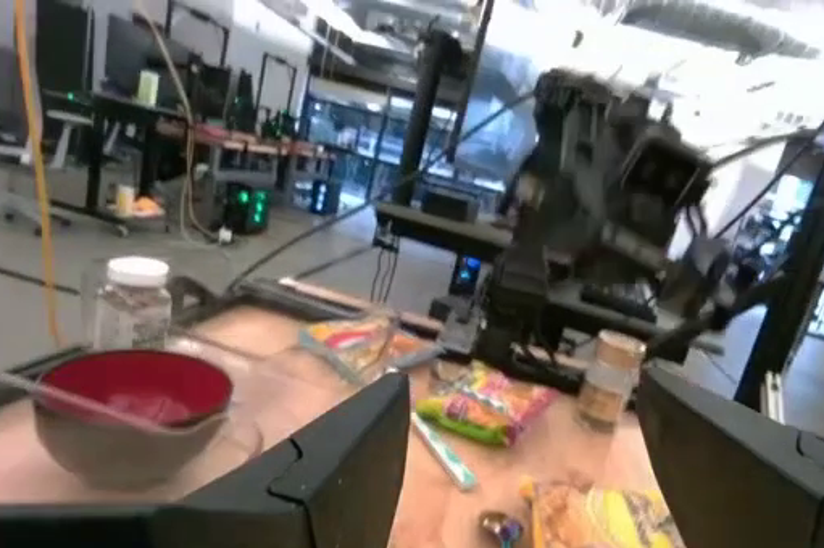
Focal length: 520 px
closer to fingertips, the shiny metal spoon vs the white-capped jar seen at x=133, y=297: The shiny metal spoon
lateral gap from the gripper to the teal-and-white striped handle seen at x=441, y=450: 4.0 cm left
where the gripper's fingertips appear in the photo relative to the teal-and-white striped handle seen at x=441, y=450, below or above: Above
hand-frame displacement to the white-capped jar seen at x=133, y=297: 29.2 cm left / 9.3 cm down / 30.6 cm forward
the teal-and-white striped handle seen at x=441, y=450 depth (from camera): 48.0 cm
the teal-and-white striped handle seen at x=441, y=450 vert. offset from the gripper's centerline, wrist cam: 24.2 cm down
